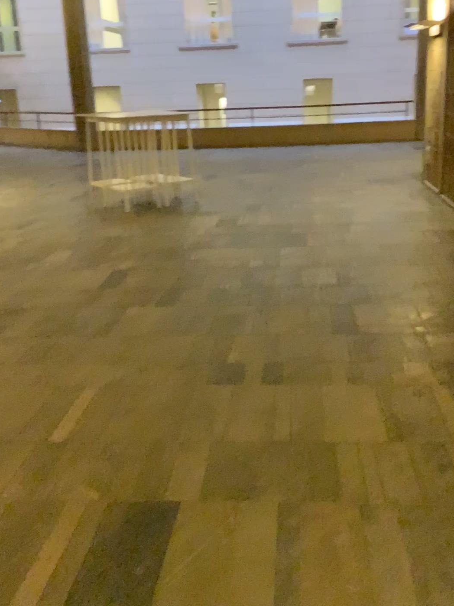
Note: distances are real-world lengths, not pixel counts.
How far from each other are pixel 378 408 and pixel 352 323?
1201 millimetres

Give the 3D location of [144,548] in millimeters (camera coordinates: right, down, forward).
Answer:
(-284, 850, 2452)

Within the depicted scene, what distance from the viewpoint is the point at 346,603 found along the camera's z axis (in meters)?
2.14

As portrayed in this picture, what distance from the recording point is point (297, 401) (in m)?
3.50

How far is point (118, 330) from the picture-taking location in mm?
4583

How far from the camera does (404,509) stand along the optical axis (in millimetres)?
2590

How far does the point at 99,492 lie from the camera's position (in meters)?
2.79

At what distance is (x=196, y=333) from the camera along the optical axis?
4482 mm

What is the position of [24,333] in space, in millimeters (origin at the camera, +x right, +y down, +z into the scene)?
(-1319, 198, 4582)

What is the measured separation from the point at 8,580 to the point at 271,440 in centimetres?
125

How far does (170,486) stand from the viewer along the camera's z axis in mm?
2818

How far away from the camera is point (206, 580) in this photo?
7.48 feet

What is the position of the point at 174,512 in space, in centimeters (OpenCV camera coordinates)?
(-20, 79, 265)

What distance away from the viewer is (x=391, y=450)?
3.00m
